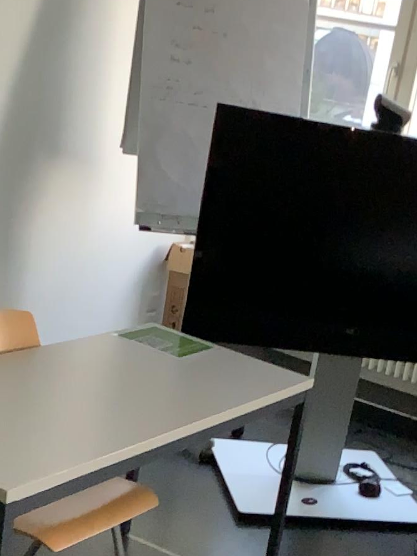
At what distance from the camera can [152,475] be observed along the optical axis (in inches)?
148

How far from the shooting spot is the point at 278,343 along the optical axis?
369cm

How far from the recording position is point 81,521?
2.25 metres

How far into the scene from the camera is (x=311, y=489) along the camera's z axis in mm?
3780

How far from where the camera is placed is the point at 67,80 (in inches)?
155

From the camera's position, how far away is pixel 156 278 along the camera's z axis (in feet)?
15.2

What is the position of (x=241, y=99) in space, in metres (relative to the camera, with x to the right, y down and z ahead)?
(0.13, -0.69, 3.94)

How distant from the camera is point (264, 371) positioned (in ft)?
9.00

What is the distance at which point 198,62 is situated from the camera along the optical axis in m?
3.88

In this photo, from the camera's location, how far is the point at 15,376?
2480 mm
